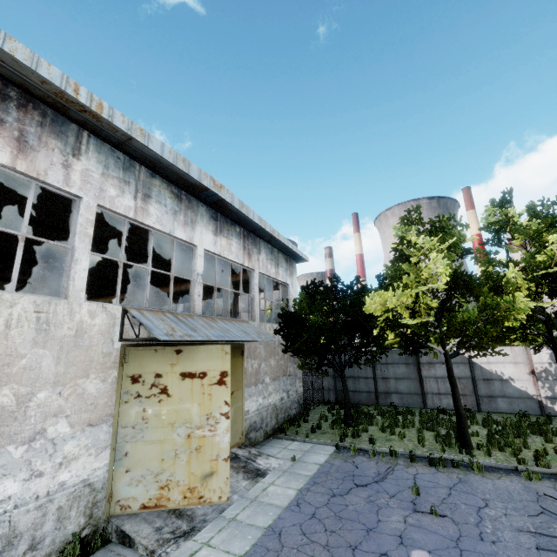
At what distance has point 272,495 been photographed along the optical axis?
8.05m

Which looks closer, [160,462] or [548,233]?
[160,462]

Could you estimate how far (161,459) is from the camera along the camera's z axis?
6992mm

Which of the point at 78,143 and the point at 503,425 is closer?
the point at 78,143

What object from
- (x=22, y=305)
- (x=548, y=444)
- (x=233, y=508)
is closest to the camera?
(x=22, y=305)

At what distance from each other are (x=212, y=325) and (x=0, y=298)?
5359 millimetres

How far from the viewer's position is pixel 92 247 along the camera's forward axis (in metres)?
16.1

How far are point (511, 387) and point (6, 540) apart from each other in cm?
2160

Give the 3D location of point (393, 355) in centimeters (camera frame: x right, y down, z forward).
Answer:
(794, 531, 1919)

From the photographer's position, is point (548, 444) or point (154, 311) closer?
point (154, 311)

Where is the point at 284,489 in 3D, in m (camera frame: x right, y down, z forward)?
(0.17, 6.35, 8.38)

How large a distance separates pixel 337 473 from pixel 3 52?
13748 mm

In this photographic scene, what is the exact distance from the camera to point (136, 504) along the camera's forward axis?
22.0ft

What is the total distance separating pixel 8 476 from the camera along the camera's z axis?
17.0ft

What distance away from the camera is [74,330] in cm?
650

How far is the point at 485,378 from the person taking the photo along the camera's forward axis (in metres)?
16.8

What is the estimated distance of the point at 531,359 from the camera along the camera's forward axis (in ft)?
52.4

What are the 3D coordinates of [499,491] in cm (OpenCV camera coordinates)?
(619, 595, 779)

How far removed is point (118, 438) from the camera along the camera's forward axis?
6.98 meters

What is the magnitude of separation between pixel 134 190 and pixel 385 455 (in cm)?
1289

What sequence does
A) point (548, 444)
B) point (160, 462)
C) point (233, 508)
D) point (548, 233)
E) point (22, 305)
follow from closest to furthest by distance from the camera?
point (22, 305) → point (160, 462) → point (233, 508) → point (548, 444) → point (548, 233)

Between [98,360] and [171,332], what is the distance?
1782mm

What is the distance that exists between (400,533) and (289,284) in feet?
42.1
